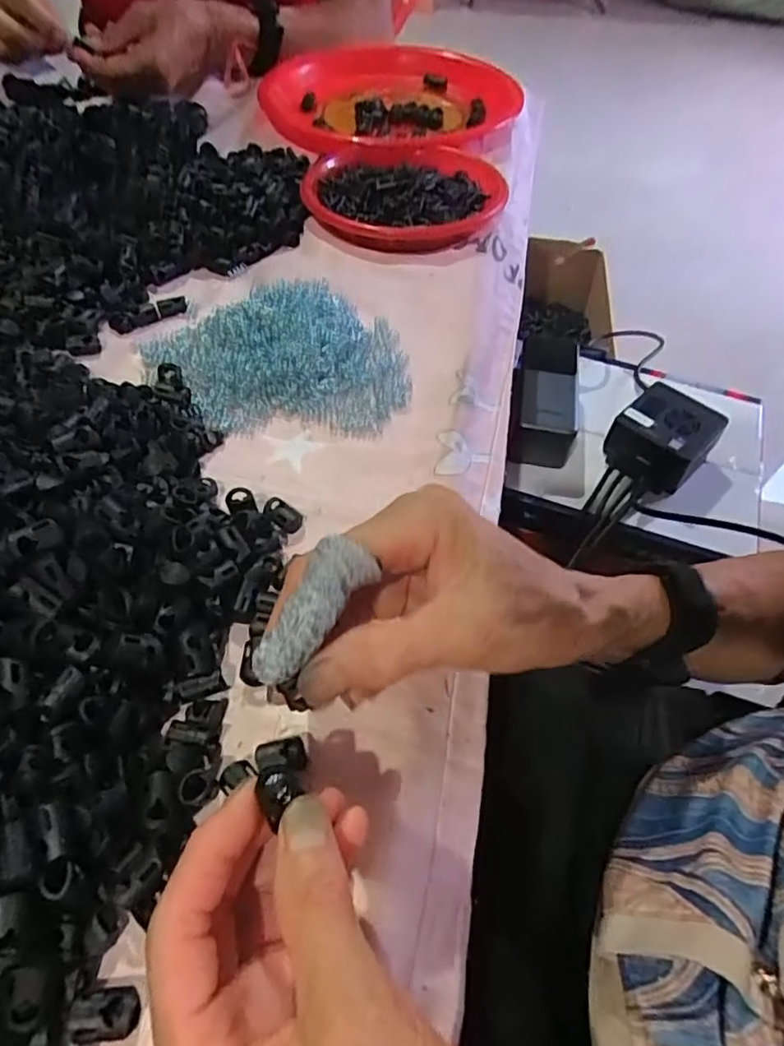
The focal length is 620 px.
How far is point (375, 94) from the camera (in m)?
0.626
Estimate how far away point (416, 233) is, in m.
0.503
